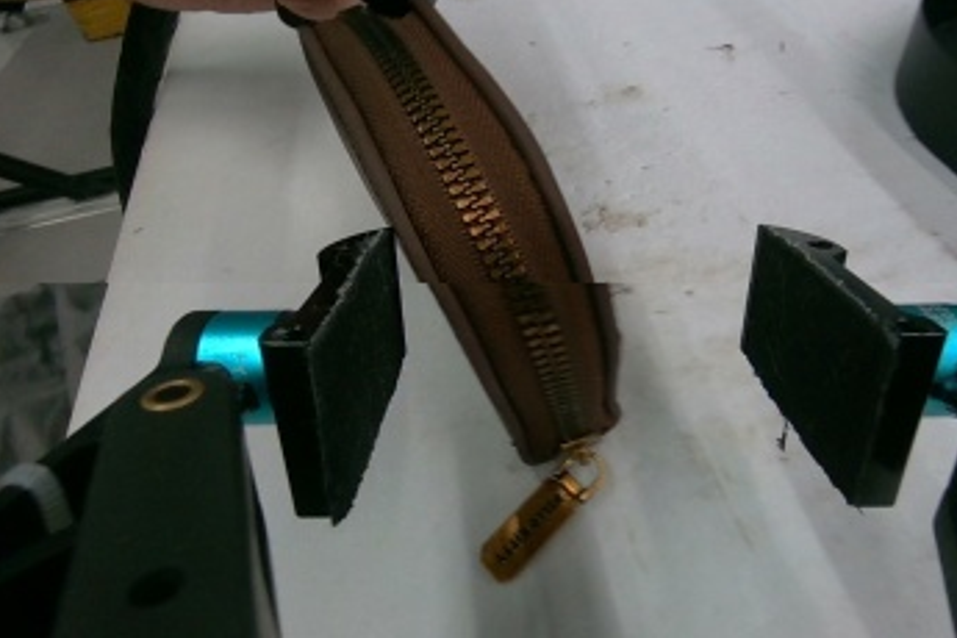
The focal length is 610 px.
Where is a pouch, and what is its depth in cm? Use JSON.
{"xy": [478, 234], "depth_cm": 12.3}
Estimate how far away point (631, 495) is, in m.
0.142
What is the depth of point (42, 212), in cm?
143.7
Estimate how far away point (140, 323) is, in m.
0.202
